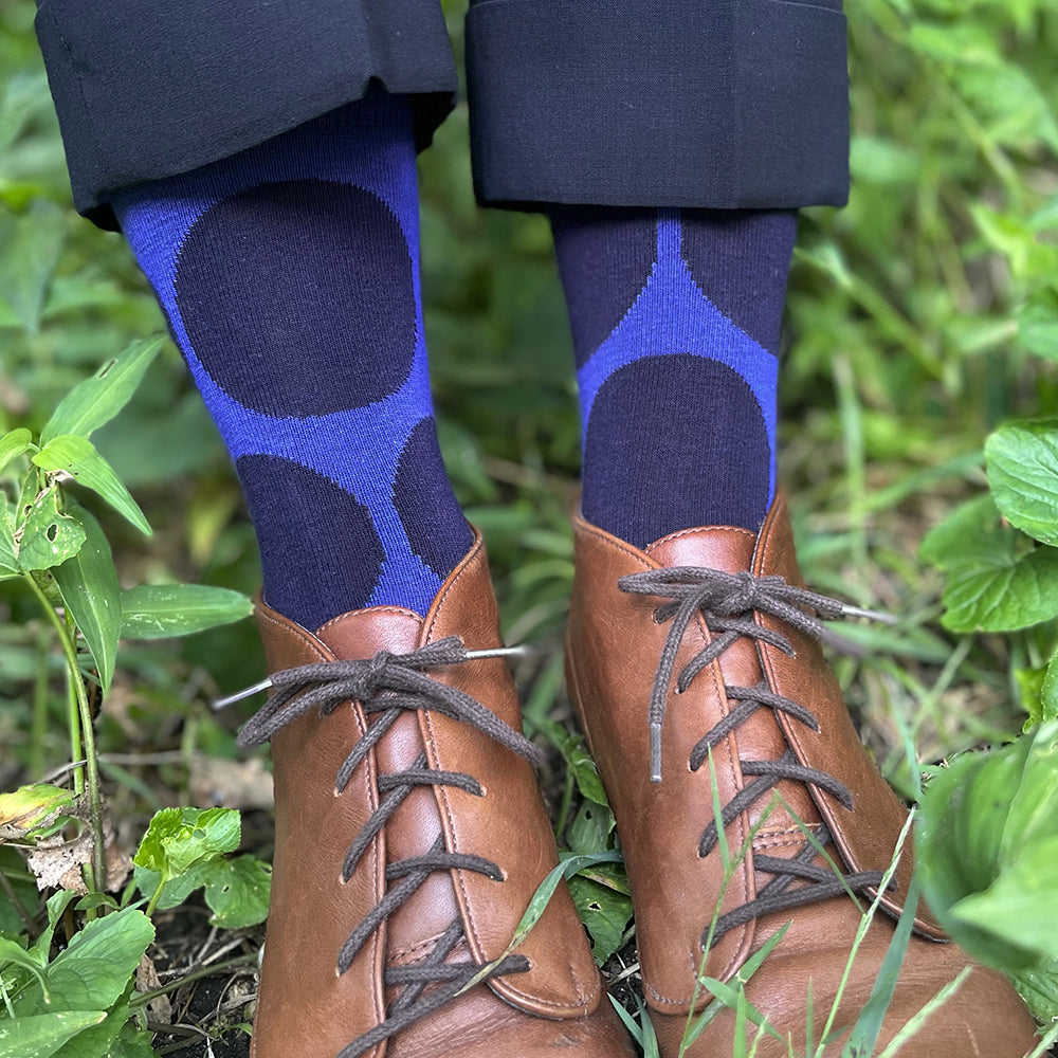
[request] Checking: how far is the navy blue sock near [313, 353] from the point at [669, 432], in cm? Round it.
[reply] 13 cm
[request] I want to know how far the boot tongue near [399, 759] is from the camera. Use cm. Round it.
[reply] 49 cm
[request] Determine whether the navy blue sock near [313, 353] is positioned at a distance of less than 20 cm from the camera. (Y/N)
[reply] N
